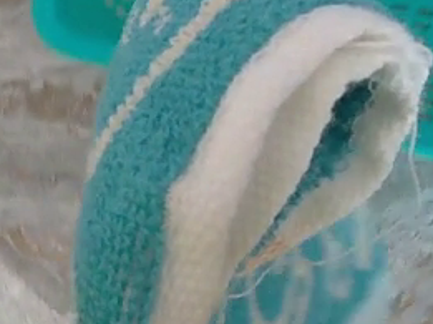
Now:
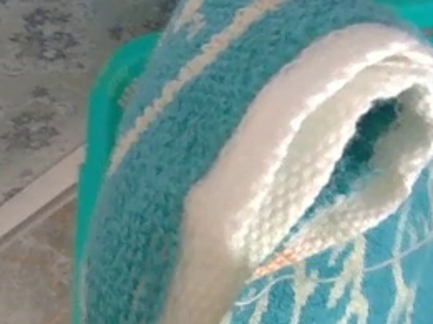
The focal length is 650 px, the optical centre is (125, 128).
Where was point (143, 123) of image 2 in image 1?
moved
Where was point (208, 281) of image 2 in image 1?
moved
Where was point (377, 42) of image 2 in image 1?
moved
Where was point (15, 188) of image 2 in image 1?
out of view
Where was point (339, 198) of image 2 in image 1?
moved
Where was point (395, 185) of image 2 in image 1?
moved
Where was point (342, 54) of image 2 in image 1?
moved
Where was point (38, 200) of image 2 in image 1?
out of view
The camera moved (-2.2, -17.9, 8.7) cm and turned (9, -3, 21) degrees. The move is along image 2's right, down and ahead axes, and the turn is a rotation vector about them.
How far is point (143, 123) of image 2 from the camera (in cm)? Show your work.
Match in image 1: it moved, so can't triangulate
Depth by eye ≈ 7.8 cm
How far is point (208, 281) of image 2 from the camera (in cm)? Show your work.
Match in image 1: it moved, so can't triangulate
Depth by eye ≈ 6.5 cm
